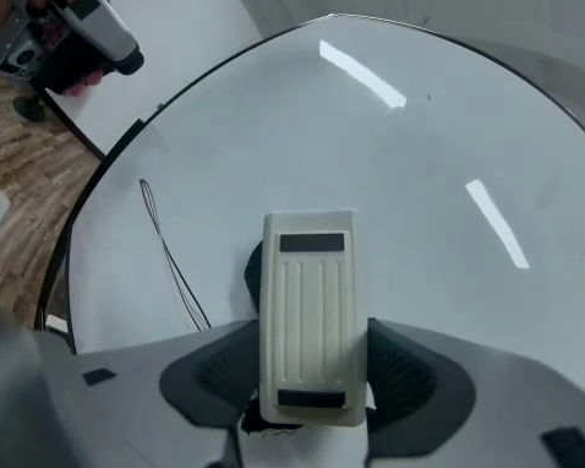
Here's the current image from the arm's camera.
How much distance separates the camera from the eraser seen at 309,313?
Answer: About 3.3 inches
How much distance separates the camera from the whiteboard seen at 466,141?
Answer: About 4.4 inches
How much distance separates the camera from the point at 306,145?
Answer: About 6.1 inches
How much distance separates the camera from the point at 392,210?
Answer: About 4.5 inches
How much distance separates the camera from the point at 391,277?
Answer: About 4.0 inches
